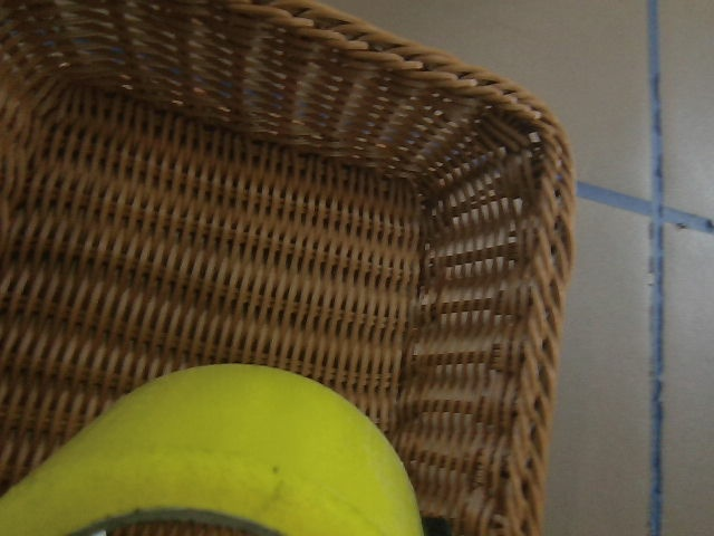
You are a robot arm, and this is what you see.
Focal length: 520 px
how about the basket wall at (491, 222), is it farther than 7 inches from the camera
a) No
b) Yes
b
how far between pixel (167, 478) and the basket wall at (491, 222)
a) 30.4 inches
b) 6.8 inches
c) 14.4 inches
b
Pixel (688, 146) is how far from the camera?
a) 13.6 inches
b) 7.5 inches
a
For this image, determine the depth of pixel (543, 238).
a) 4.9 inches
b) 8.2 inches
b
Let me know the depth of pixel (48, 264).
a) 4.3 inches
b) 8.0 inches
b
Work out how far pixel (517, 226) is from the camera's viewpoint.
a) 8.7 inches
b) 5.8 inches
a
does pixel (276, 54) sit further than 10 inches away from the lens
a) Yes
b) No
b
